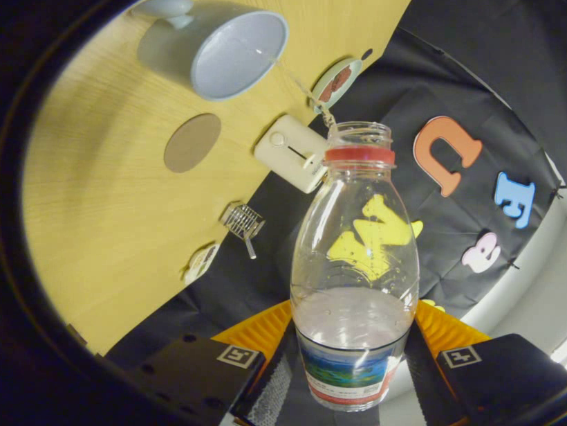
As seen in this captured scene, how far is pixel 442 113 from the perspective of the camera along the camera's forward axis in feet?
2.126

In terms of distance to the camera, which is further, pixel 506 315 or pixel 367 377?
pixel 506 315

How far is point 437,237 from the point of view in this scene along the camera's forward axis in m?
0.814

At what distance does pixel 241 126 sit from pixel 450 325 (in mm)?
434

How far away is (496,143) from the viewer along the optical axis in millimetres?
622

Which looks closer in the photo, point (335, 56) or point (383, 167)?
point (383, 167)

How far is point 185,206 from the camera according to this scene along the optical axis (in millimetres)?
442

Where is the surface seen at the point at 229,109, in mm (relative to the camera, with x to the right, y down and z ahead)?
(-96, -181, 318)

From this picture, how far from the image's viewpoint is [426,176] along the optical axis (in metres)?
0.743

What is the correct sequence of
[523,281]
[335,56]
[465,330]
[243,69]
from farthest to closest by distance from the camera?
1. [523,281]
2. [335,56]
3. [243,69]
4. [465,330]

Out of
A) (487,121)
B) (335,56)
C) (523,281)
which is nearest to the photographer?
(335,56)

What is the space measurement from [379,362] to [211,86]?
21.6 cm

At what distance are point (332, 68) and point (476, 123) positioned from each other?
721mm

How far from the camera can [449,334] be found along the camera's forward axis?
6.7 cm

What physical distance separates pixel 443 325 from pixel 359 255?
6.2 centimetres

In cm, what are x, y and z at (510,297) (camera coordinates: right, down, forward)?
(153.8, 75.6, 88.8)

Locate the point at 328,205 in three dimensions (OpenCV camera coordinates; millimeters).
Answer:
(19, -4, 94)

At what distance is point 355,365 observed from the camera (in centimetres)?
7.9

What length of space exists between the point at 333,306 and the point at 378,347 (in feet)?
0.101

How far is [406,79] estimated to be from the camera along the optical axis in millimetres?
636

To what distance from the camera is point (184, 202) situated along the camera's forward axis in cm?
43.1

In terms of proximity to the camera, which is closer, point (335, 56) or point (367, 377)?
point (367, 377)

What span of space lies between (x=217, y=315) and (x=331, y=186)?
1.274 metres
